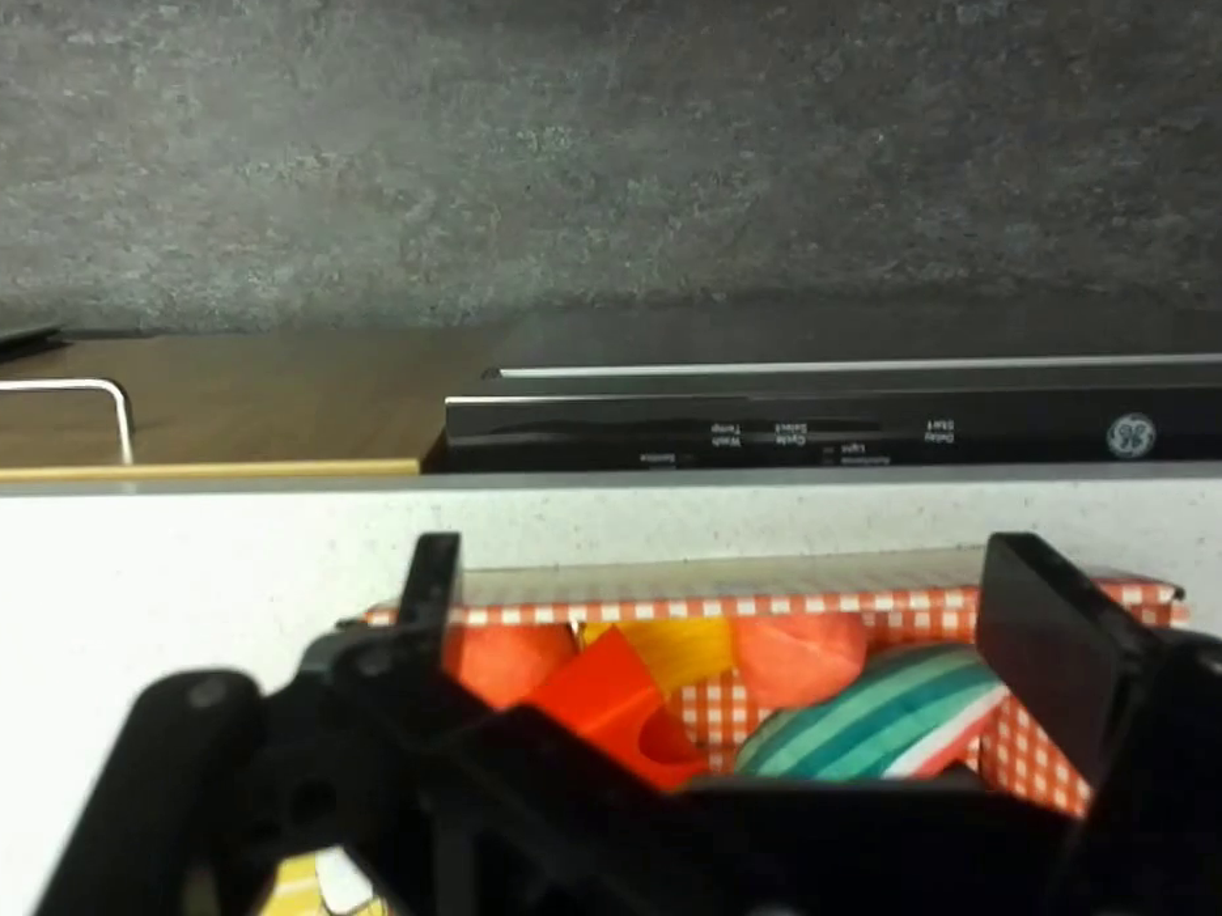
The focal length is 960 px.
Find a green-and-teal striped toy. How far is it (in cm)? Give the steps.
Location: (906, 717)
Edge pixels: (766, 720), (996, 706)
Apparent size = √((996 - 766)² + (720 - 706)²) = 230 px
Physical size ≈ 8.3 cm
Distance = focal length · physical size / apparent size = 960 · 8.3 / 230 = 34.6 cm
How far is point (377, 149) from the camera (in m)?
1.234
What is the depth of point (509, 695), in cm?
35.8
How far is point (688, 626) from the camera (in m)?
0.370
